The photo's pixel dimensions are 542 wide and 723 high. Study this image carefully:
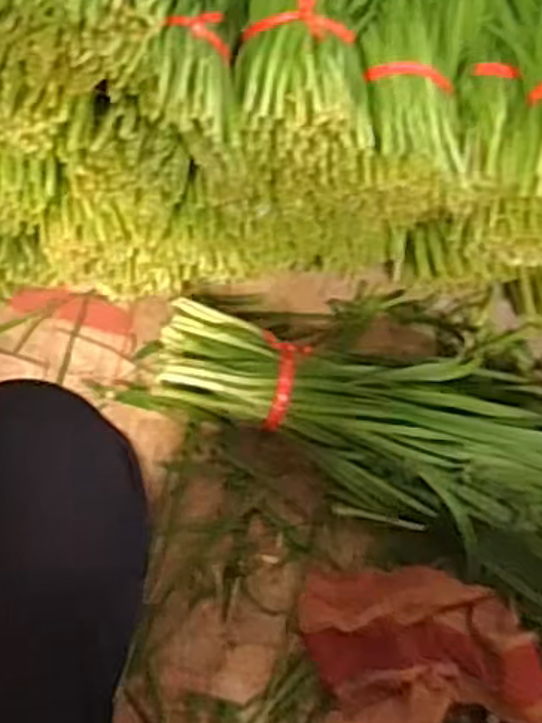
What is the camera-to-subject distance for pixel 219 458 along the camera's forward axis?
0.84 m

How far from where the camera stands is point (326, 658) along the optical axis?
0.82 metres

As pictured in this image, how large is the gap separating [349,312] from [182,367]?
20.7 cm

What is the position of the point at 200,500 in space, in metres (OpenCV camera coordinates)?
(-0.069, 0.129, 0.832)

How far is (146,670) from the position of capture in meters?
0.80

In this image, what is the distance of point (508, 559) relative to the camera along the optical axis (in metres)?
0.83

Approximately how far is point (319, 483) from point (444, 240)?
10.12 inches

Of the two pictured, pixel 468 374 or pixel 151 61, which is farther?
pixel 468 374

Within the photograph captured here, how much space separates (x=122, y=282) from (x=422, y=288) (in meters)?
0.30

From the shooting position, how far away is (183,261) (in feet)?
2.52

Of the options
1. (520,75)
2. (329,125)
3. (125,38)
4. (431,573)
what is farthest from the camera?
(431,573)

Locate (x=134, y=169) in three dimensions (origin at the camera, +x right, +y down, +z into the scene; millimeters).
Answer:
(-105, -148, 645)

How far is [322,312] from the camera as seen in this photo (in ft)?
2.90

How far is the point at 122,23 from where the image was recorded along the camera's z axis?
57.2 centimetres

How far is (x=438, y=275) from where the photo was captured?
0.85 metres

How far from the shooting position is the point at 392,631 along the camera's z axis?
0.83 m

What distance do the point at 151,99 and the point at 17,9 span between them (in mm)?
115

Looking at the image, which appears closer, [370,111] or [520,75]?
[370,111]

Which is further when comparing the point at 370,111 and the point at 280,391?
the point at 280,391

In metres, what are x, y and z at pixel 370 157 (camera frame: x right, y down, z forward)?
(0.077, -0.163, 0.687)

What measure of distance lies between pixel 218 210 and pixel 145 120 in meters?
0.13

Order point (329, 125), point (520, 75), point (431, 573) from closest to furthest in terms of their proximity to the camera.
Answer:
1. point (329, 125)
2. point (520, 75)
3. point (431, 573)

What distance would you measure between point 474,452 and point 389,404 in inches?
3.25
